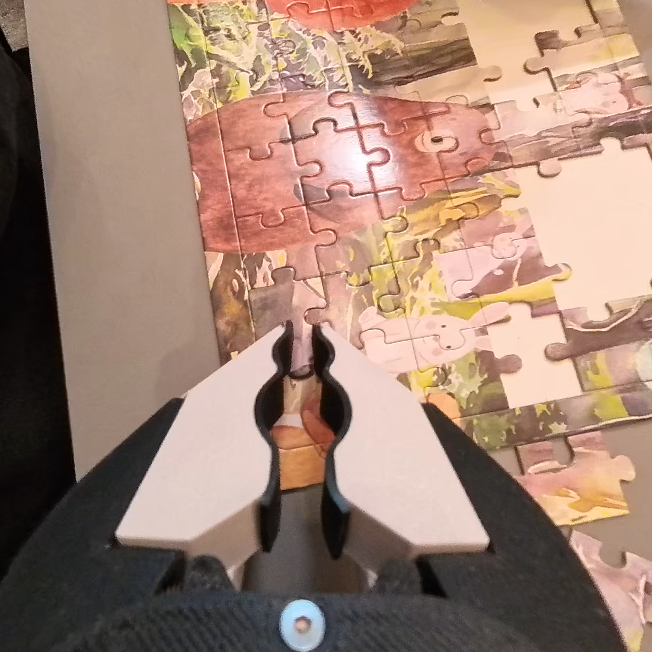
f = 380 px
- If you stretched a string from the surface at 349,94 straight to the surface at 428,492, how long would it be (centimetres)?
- 18.6 cm.
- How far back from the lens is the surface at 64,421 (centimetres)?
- 15.6 cm.
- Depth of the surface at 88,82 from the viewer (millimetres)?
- 190 mm.
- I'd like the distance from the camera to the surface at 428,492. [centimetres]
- 7.1 cm.
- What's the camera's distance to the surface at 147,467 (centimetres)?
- 7.2 cm.
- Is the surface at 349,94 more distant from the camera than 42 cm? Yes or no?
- No.
